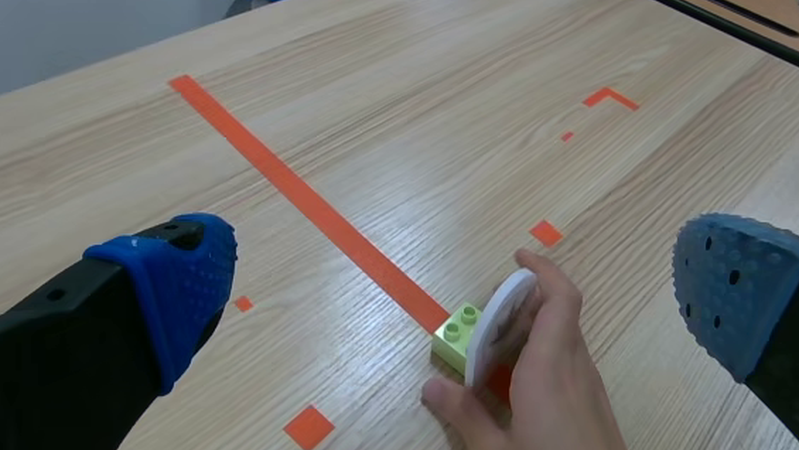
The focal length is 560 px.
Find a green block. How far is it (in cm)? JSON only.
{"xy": [453, 336], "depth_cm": 32.3}
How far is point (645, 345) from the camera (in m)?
0.358
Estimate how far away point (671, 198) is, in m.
0.453
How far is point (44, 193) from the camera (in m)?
0.395
